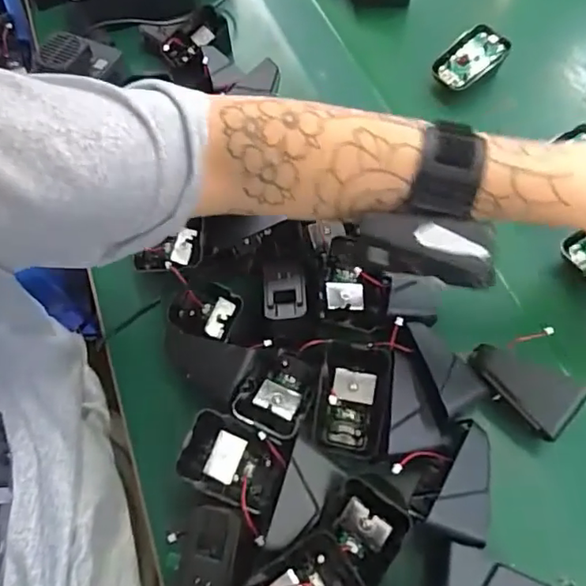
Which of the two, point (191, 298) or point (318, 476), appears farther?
point (191, 298)

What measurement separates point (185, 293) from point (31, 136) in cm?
21.4

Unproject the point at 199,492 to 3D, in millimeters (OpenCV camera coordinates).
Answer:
(-57, 117, 352)

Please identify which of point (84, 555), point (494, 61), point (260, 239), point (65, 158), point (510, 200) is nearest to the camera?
point (65, 158)

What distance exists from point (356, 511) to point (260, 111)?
0.798 ft

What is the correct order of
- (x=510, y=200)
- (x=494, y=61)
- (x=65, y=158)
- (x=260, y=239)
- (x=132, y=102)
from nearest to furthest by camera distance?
(x=65, y=158), (x=132, y=102), (x=510, y=200), (x=260, y=239), (x=494, y=61)

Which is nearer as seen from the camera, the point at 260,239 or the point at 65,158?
the point at 65,158

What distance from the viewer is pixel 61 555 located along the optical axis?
0.38 meters

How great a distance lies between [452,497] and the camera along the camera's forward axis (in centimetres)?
33.3

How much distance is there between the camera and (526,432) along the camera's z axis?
0.38 m

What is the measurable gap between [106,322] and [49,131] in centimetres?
24.3

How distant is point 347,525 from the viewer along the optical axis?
0.36 meters

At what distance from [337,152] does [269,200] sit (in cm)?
4.9

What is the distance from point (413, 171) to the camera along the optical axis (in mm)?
295

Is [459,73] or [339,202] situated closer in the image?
[339,202]

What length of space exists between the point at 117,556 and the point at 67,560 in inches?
1.87

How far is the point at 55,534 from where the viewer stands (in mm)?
381

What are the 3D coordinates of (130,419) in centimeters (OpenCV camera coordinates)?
(-11.9, 9.0, 41.9)

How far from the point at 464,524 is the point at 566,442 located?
10.9 cm

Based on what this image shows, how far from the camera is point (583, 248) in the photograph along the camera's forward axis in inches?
16.41

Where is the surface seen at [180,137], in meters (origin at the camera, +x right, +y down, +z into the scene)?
(-0.057, -0.080, 0.271)

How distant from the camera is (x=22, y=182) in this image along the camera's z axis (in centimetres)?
21.7

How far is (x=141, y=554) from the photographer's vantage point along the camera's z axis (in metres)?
0.43
